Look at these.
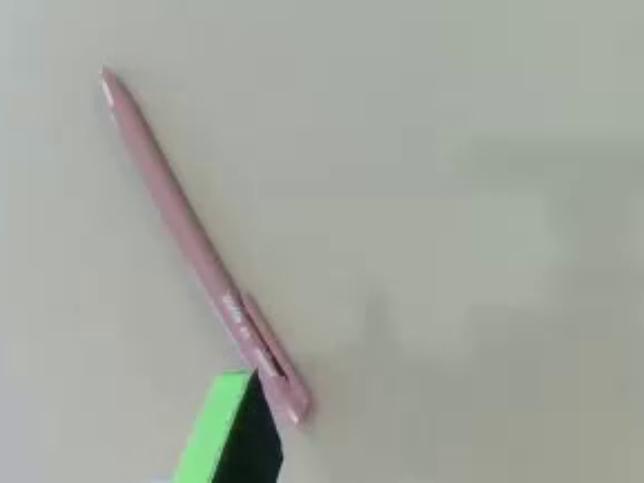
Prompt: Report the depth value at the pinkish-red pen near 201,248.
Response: About 28.2 centimeters.

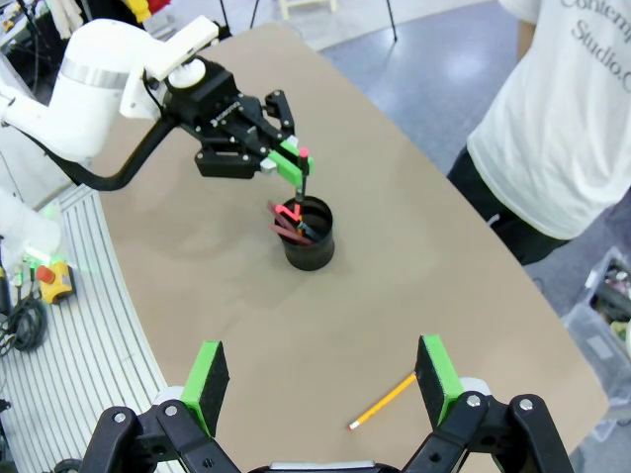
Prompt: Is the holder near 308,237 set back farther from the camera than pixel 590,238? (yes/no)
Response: No.

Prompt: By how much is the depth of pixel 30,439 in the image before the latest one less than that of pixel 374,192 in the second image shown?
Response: 31.4 centimeters.

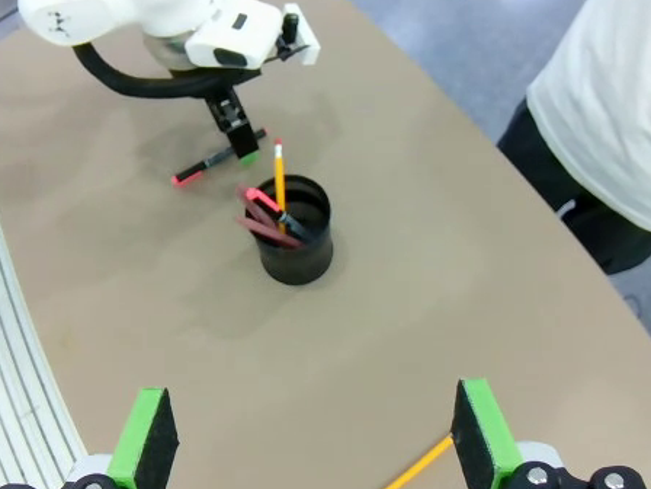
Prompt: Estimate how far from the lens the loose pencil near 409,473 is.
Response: About 48.6 centimeters.

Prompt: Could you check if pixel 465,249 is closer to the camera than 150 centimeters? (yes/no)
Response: Yes.

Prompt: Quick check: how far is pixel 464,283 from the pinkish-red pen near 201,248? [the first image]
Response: About 9.2 centimeters.

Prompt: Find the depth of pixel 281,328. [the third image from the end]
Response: About 27.5 centimeters.

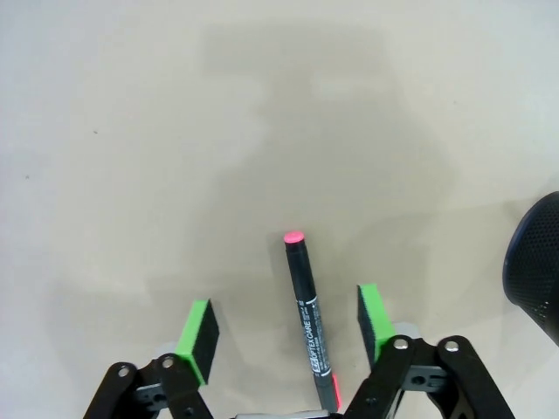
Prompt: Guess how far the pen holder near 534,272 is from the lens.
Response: About 13.1 centimeters.

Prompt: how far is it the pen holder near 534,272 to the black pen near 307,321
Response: About 12.9 centimeters.

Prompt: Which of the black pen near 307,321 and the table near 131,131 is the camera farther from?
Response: The black pen.

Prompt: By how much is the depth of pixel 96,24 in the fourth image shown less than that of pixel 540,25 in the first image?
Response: 13.0 centimeters.

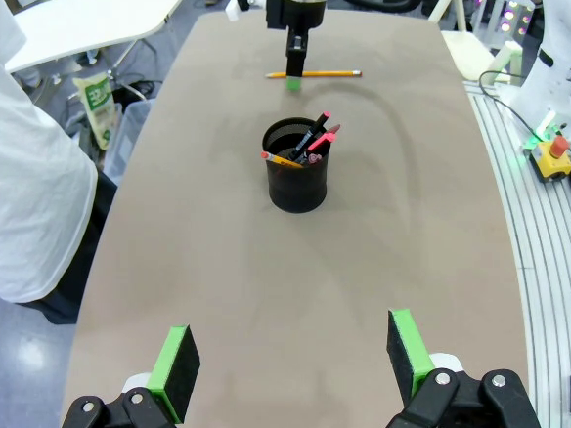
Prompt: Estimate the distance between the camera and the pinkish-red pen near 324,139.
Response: About 39.9 centimeters.

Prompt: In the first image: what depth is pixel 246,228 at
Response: About 27.9 centimeters.

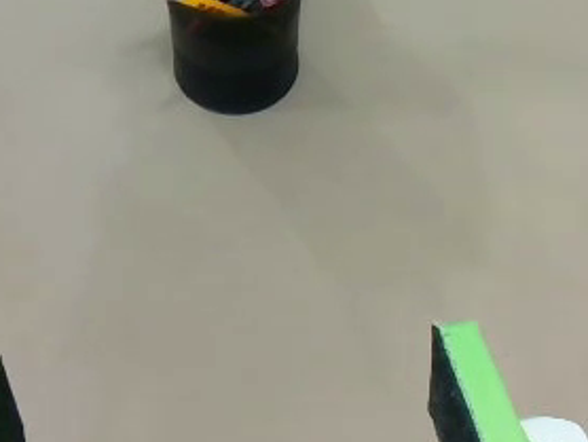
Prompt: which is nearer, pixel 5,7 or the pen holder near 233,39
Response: The pen holder near 233,39.

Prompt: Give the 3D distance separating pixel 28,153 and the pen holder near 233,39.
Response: About 15.5 centimeters.

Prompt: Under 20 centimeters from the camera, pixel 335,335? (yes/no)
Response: No.

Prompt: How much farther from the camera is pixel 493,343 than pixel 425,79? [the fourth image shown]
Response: About 5.4 centimeters.

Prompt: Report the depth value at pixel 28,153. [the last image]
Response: About 46.2 centimeters.

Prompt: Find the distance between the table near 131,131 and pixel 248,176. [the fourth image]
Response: About 6.0 centimeters.

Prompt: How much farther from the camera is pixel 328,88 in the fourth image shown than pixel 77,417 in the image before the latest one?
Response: 4.8 centimeters.

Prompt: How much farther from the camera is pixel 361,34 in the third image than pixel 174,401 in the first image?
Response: 43.6 centimeters.

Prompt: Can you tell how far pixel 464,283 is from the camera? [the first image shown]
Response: About 25.3 centimeters.

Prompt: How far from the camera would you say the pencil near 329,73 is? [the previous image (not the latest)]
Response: About 63.4 centimeters.

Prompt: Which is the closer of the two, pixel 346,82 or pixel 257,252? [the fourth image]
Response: Pixel 346,82.

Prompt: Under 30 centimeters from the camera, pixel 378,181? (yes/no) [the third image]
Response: No.

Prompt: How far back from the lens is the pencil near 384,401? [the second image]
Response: About 47.6 centimeters.

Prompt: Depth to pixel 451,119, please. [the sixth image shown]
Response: About 48.6 centimeters.

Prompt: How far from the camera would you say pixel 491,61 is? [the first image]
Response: About 24.9 centimeters.

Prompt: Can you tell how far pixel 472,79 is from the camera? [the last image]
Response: About 50.0 centimeters.

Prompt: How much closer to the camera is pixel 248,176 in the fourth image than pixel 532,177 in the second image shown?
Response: 46.9 centimeters.

